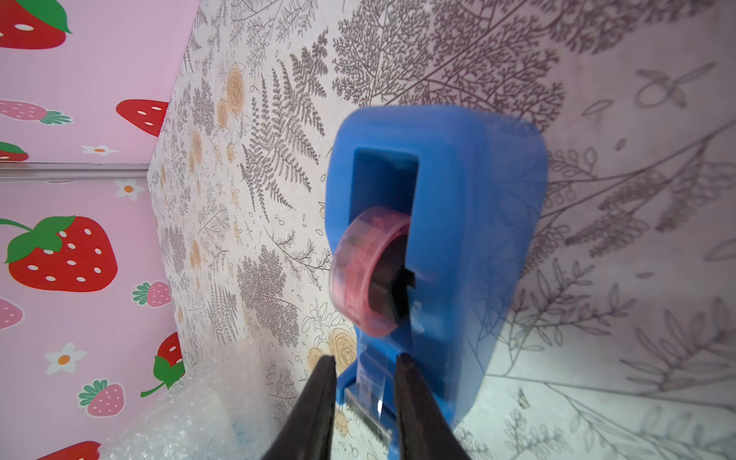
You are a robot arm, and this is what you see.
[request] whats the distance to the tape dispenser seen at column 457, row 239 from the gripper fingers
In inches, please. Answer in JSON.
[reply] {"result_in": 2.5}
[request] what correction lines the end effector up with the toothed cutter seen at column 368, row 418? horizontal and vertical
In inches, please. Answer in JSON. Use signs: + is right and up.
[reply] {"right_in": 0.1, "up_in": -0.7}
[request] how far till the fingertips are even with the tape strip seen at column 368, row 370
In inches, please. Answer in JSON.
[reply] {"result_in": 0.4}
